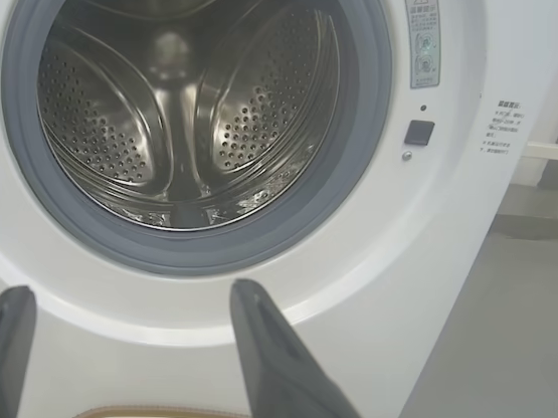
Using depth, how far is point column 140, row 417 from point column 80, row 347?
106 millimetres
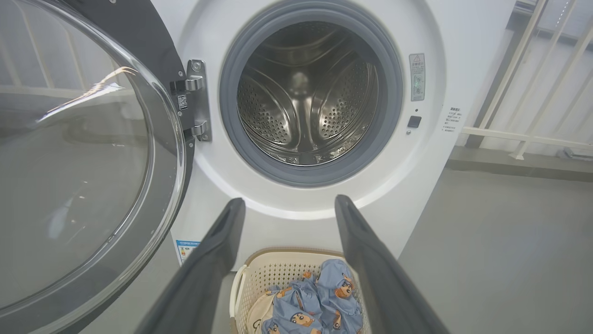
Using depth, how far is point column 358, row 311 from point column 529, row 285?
629 millimetres
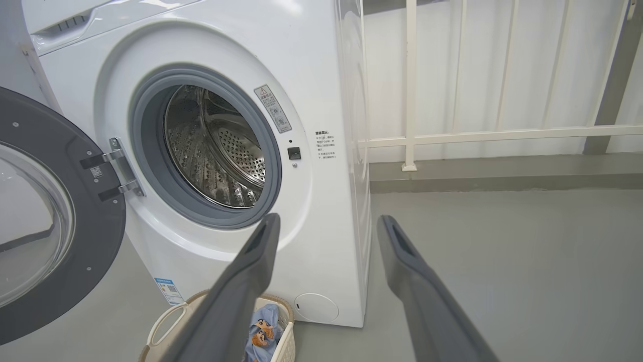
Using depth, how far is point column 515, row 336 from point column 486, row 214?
534 millimetres
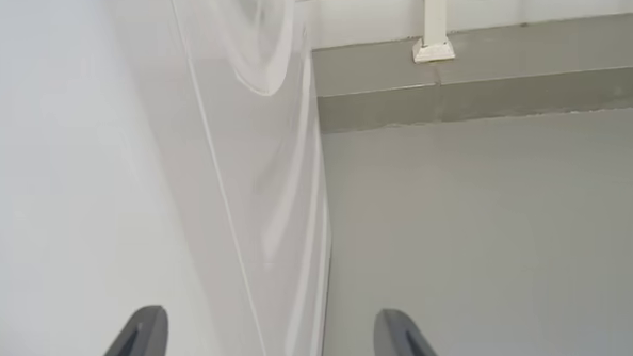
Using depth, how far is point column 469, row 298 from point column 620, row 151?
410 millimetres
